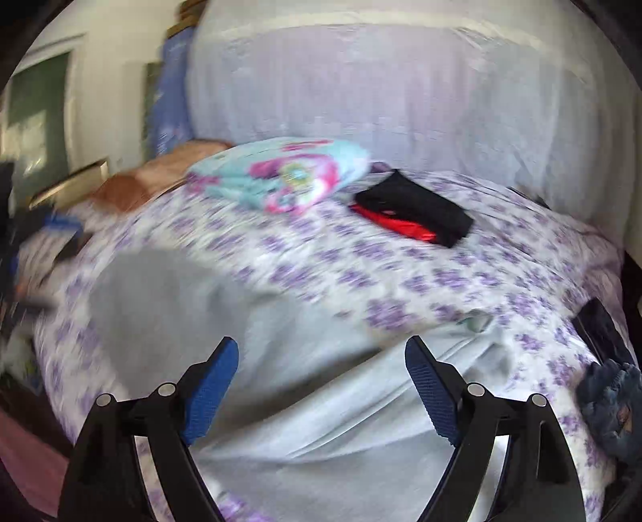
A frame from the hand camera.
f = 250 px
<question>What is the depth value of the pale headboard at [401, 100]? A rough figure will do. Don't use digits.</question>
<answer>fifty-nine centimetres</answer>
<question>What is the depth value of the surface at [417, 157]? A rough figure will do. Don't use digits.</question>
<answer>sixty-six centimetres</answer>
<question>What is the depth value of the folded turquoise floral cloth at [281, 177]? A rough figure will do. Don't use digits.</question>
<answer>forty-nine centimetres</answer>
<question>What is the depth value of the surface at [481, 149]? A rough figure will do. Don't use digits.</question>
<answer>fifty-two centimetres</answer>
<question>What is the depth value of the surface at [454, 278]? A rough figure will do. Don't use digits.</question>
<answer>forty-three centimetres</answer>
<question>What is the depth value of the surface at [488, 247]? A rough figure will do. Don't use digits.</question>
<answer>fifty-one centimetres</answer>
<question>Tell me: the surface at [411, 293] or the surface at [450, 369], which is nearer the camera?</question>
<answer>the surface at [450, 369]</answer>
